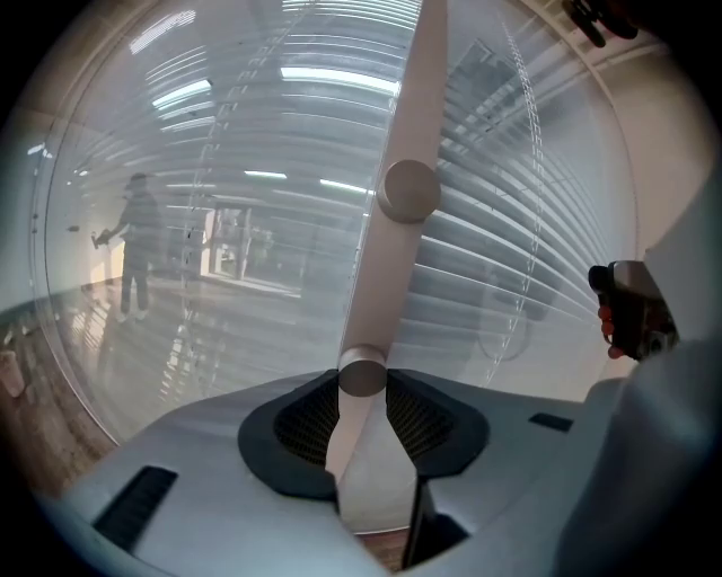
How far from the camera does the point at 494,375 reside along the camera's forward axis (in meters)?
0.185

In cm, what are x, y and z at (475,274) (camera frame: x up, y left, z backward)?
(1.4, -11.3, -15.2)

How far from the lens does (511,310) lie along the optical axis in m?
0.165

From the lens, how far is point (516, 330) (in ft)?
0.564

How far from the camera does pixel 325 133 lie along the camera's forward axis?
10.9 cm

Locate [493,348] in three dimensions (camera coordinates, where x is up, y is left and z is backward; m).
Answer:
(-0.075, -0.162, -0.174)

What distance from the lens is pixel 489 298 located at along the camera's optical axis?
0.159 metres

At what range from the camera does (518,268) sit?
15.5 cm

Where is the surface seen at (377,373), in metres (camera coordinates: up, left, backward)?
(-0.053, -0.009, -0.099)

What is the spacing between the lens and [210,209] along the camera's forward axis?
0.369 ft

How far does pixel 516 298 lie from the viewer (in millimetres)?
163

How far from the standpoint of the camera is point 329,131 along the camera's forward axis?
10.9 centimetres
